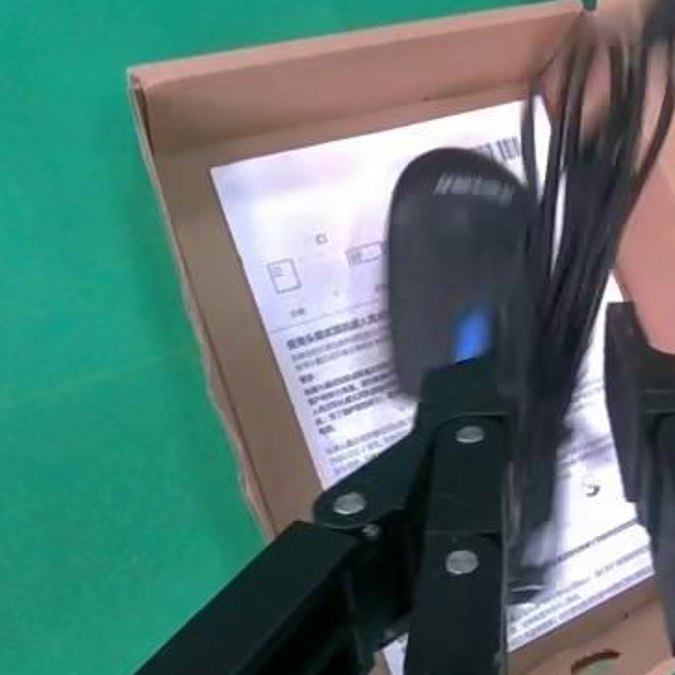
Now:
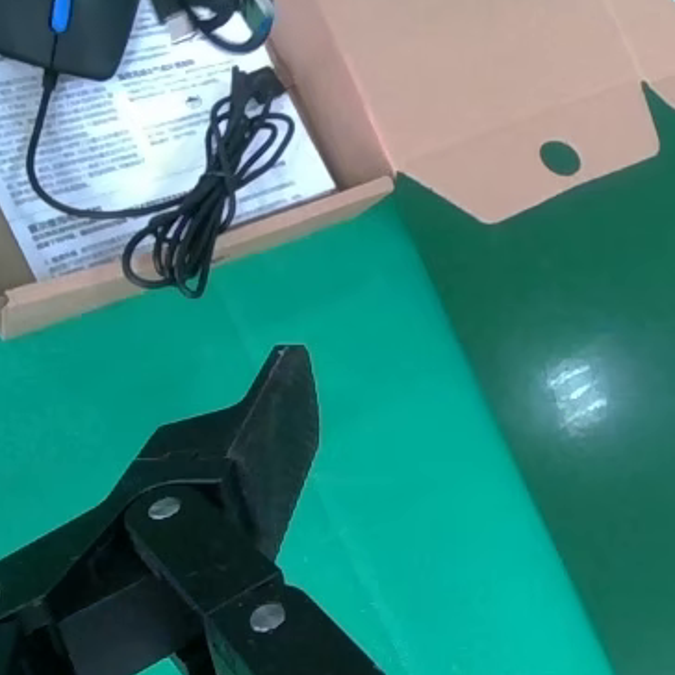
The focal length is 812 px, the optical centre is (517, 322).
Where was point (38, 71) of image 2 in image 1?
[408, 412]
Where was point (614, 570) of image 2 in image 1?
out of view
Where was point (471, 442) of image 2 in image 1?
out of view
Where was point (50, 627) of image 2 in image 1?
on the gripper
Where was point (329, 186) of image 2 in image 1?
out of view
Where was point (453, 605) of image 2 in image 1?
out of view
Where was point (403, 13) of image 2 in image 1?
out of view
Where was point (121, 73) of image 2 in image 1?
hidden
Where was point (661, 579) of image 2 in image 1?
out of view
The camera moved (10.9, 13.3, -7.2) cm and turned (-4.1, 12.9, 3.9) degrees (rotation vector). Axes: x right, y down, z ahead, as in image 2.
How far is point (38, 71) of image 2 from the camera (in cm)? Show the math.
Same point in image 1: (408, 412)
Lens distortion: small
With the camera's turn undone = (408, 412) rotated by (4.1, -12.9, -3.9) degrees = (219, 371)
Parallax in y = 371 − 71 = 300 px
Pixels from centre = 371 − 322 = 49 px
Depth = (focal length × move down − pixels from centre × move ahead) ÷ parallax = (812 × 13.3 − 49 × (-7.2)) ÷ 300 = (10799.6 − (-352.8)) ÷ 300 = 11152.4 ÷ 300 = 37.2 cm
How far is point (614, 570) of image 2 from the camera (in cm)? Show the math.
Same point in image 1: out of view, so can't triangulate
Depth by eye ≈ 47.4 cm
